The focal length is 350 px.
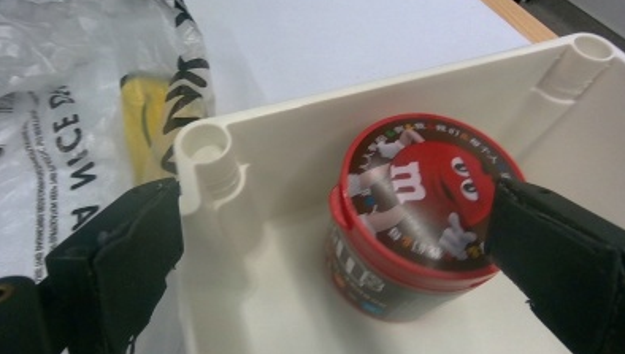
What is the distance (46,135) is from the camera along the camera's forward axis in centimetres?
19.3

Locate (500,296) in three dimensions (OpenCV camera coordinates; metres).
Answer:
(0.093, 0.059, 0.173)

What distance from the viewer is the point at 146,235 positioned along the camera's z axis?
65mm

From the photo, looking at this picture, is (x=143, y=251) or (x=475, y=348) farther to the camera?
(x=475, y=348)

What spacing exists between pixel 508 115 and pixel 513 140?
0.020 m

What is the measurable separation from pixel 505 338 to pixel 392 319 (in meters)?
0.055

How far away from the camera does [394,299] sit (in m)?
0.128

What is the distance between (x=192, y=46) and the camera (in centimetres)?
18.7

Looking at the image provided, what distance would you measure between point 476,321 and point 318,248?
0.272ft

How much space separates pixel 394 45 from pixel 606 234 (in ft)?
0.784

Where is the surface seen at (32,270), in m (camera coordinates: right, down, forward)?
(-0.137, 0.046, 0.165)

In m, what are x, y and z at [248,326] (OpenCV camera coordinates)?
(-0.029, 0.068, 0.158)

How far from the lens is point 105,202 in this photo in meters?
0.187

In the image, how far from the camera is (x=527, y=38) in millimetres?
303

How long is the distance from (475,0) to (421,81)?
23.8 cm

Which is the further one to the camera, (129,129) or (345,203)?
(129,129)

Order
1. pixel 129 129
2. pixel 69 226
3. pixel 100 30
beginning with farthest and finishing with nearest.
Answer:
pixel 100 30
pixel 129 129
pixel 69 226

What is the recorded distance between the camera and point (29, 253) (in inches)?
6.67

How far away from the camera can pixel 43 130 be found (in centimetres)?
19.4

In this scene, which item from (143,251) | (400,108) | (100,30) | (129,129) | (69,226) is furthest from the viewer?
(100,30)

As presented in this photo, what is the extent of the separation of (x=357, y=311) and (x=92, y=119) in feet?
0.623

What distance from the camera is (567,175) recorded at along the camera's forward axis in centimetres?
18.5

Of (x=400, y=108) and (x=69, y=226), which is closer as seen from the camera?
(x=400, y=108)
